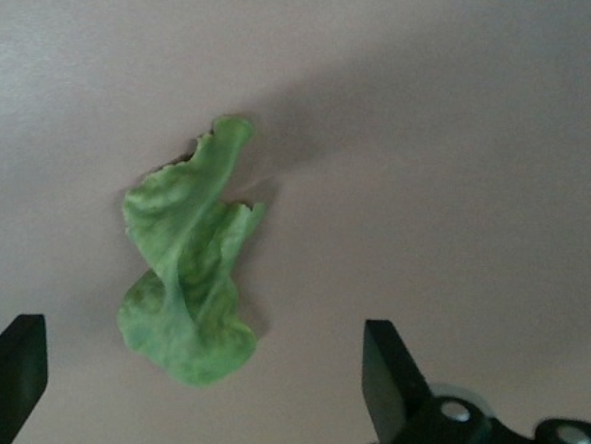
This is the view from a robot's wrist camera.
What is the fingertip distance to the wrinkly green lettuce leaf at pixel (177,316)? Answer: 6.7 cm
